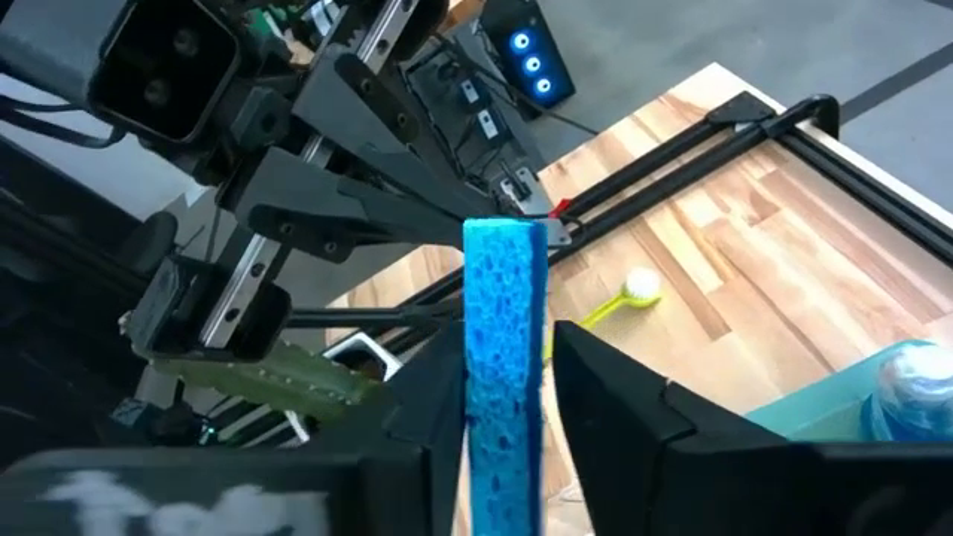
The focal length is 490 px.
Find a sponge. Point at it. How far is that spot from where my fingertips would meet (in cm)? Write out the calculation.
Where the fingertips would meet: at (521, 347), depth ≈ 10.9 cm
Sponge: at (504, 283), depth ≈ 8.6 cm
Forward = object depth - fingertip depth = 8.6 - 10.9 = -2.3 cm
Right of the fingertips ≈ -0.5 cm
Down from the fingertips ≈ -1.5 cm
Distance = sqrt(forward^2 + right^2 + down^2) = sqrt((-2.3)^2 + (-0.5)^2 + (-1.5)^2) = 2.8 cm
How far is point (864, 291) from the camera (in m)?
0.462
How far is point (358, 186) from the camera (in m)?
0.163
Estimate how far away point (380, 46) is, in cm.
19.3
